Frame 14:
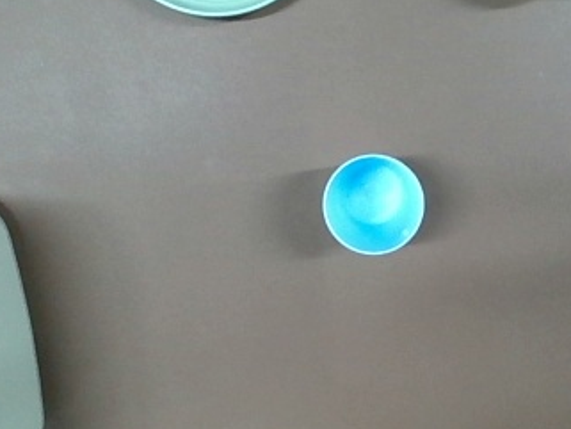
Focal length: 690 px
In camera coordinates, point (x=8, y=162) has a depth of 63 cm.
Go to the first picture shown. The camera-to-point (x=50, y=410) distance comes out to 65 cm.
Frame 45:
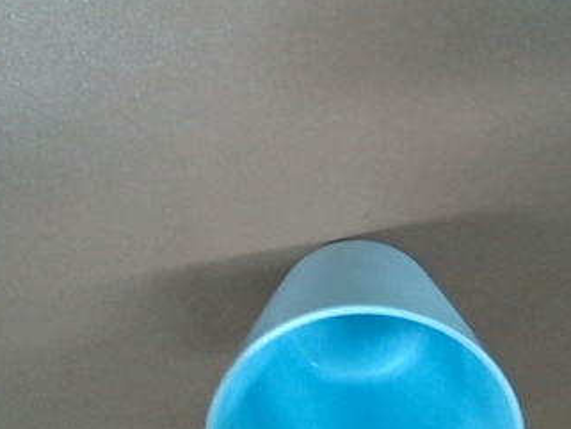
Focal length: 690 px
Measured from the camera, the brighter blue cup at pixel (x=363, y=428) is 23 cm away.
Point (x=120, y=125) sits 23 cm from the camera.
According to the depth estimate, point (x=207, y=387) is 25 cm from the camera.
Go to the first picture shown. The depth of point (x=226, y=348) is 63 cm.
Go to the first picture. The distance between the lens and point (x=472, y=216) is 60 cm.
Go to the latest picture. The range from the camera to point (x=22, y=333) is 25 cm.
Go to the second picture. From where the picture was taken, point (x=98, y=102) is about 23 cm away.
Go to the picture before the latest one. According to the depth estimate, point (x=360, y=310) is 62 cm from the camera.
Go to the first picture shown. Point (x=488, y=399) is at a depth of 62 cm.
